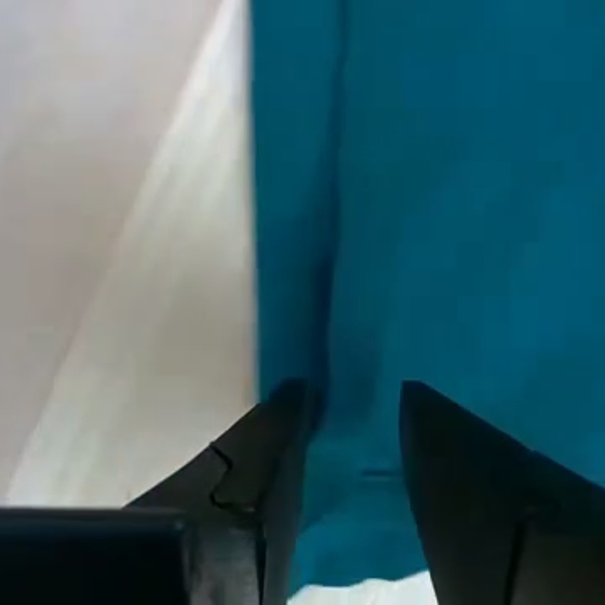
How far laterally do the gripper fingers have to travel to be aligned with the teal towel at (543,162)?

right: 0.046 m

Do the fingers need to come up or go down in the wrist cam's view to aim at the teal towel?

up

